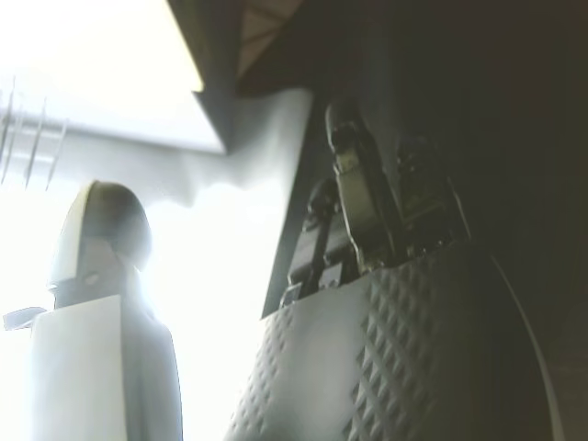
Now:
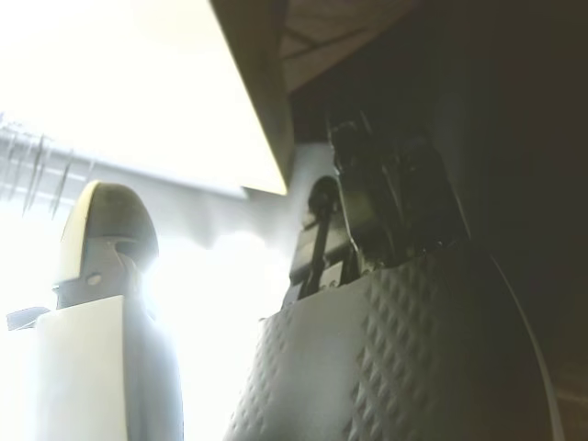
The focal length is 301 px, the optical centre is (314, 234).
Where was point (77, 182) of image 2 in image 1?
[53, 148]
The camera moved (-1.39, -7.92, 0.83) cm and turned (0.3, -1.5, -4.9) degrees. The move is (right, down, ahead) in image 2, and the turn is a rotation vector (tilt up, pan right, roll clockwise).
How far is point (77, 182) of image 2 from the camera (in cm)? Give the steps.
In image 1: (53, 148)
Lens distortion: small
With the camera's turn undone = (53, 148) rotated by (-0.3, 1.5, 4.9) degrees = (75, 130)
Disparity in y = 130 - 182 = -52 px
Pixels from centre = 130 - 234 = -104 px
Depth = (focal length * move down - pixels from centre * move ahead) / disparity = (301 * (-7.92) - (-104) * 0.83) / (-52) = (-2383.92 - (-86.32)) / (-52) = -2297.6 / (-52) = 44.2 cm
